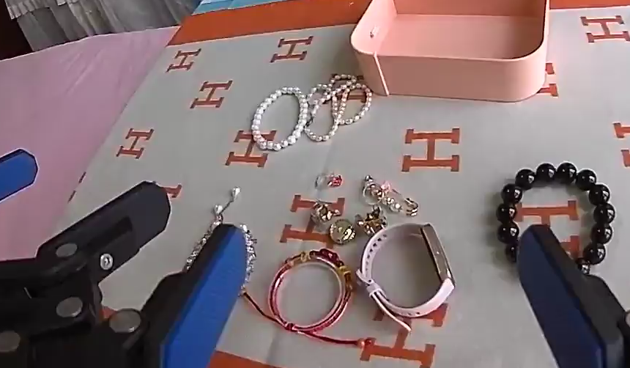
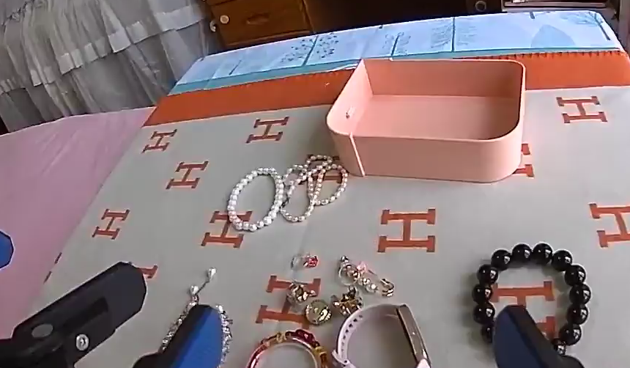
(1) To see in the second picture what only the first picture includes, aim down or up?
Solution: down
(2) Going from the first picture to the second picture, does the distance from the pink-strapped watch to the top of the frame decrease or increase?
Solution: increase
